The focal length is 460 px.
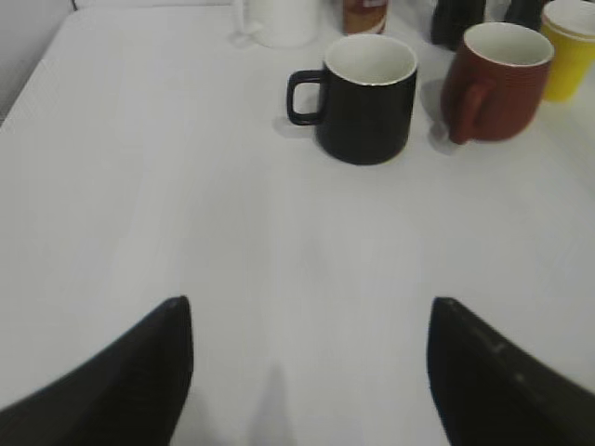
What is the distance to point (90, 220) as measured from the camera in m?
0.37

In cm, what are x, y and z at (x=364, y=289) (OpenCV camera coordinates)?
(4.8, 5.9, 32.9)

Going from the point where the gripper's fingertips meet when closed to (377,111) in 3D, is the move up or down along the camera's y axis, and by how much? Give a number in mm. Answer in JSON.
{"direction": "up", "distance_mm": 110}

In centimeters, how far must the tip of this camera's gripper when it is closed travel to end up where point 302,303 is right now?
20.4

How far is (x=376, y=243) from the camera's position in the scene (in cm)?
35.6

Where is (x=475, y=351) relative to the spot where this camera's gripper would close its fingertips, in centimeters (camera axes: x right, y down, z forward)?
(3.2, -0.4, -3.1)

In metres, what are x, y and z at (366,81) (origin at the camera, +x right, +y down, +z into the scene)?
(0.066, -0.120, 0.435)

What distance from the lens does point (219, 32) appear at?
58.5 cm

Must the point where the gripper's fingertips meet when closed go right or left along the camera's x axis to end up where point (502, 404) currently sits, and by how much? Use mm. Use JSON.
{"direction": "right", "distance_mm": 33}

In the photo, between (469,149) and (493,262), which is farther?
(469,149)

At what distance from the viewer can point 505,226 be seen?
36.9cm

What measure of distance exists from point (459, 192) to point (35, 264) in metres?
0.34

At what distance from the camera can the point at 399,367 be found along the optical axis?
291 mm

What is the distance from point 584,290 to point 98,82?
1.640ft

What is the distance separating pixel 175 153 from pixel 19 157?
14.0 centimetres

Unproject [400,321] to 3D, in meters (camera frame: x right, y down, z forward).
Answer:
(0.070, 0.078, 0.312)

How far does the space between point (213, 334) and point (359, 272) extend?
113 mm

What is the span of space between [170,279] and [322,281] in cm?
11.1

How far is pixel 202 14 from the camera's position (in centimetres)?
61.5

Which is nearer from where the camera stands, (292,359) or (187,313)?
(187,313)

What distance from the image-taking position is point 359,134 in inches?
15.39

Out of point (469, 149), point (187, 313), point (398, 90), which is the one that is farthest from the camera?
point (469, 149)

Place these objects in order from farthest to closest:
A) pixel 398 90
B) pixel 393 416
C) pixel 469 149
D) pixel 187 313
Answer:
pixel 469 149
pixel 398 90
pixel 393 416
pixel 187 313

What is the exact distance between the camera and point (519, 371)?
82 mm

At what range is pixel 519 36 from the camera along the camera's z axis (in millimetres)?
423

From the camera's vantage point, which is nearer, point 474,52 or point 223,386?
point 223,386

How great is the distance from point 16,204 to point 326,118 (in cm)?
27.2
